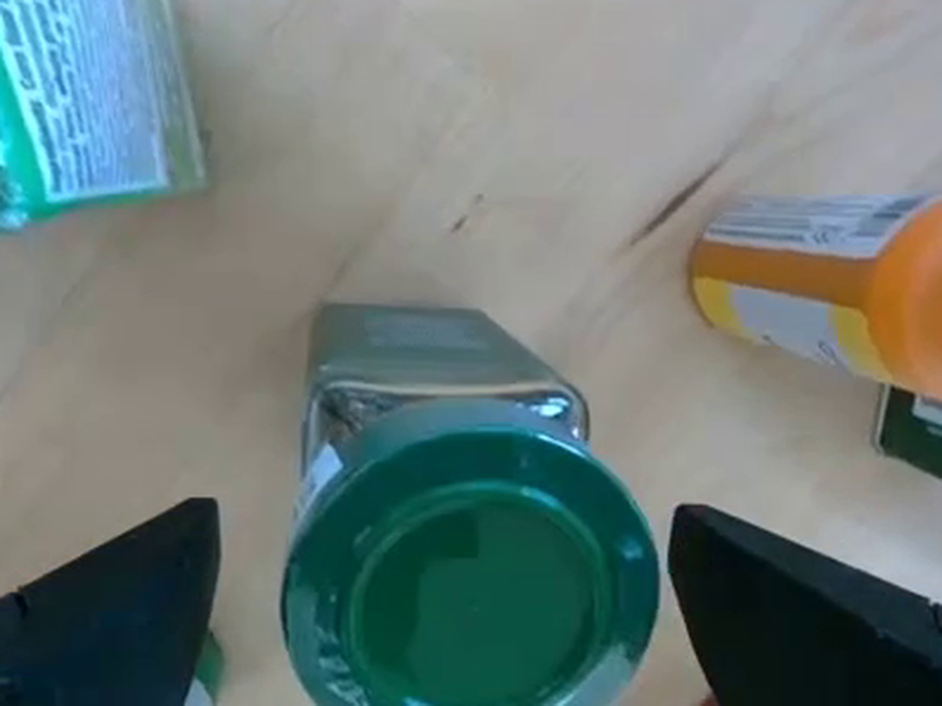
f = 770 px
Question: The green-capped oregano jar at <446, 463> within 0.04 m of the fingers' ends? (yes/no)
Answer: yes

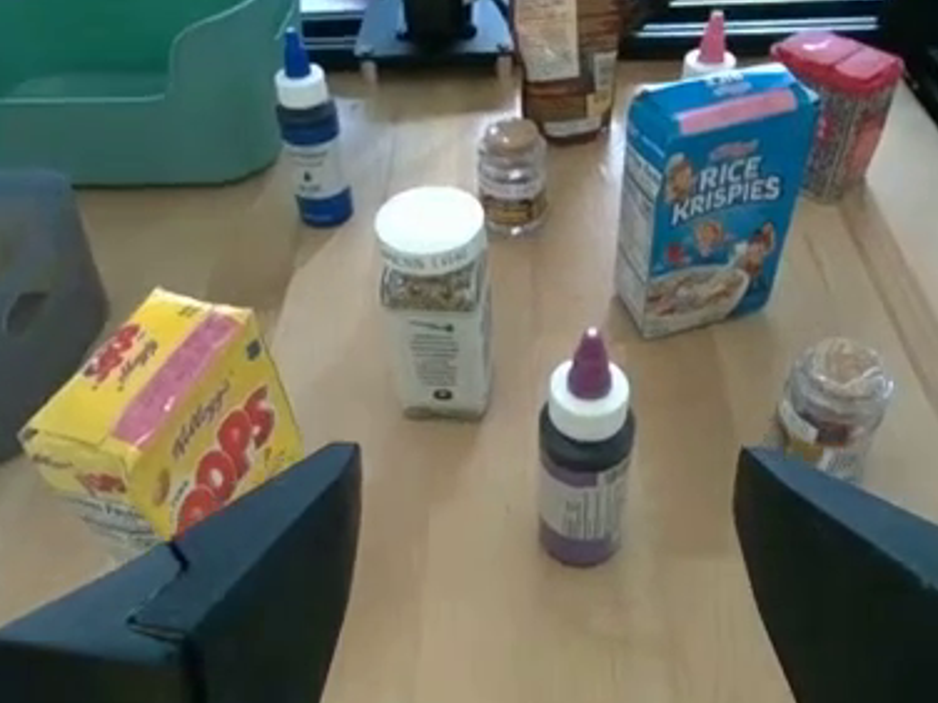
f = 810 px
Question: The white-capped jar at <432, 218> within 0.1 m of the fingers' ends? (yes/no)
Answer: no

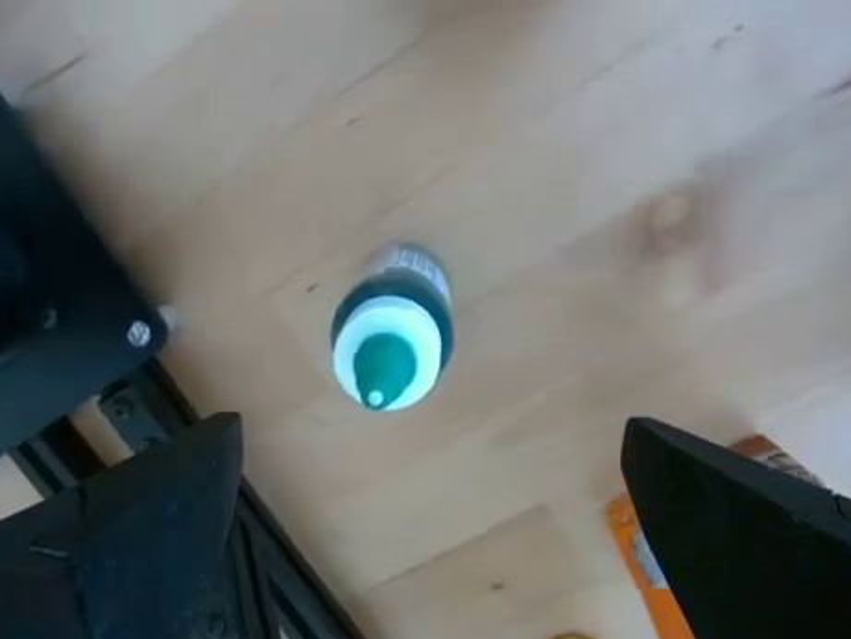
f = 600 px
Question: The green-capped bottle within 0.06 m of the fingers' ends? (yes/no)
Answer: yes

